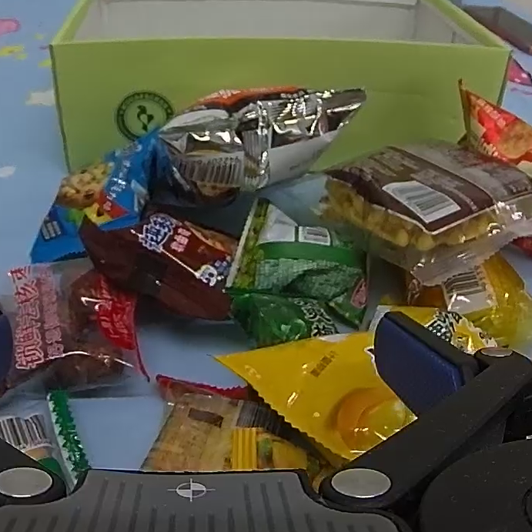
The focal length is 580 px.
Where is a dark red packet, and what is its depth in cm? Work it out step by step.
Position in the image: (163, 255)
Edges: (80, 231), (223, 283)
Apparent size = sqrt((223 - 80)^2 + (283 - 231)^2) = 152 px
Actual size: about 6.6 cm
Depth = focal length * actual size / apparent size = 580 * 6.6 / 152 = 25.2 cm
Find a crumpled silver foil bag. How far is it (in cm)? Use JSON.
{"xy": [255, 145], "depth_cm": 25.0}
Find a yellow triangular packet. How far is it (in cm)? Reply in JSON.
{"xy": [309, 383], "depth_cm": 17.1}
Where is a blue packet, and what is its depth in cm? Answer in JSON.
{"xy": [102, 191], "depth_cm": 28.0}
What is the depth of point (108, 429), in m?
0.22
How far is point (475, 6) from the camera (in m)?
0.69
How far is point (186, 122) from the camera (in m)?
0.25
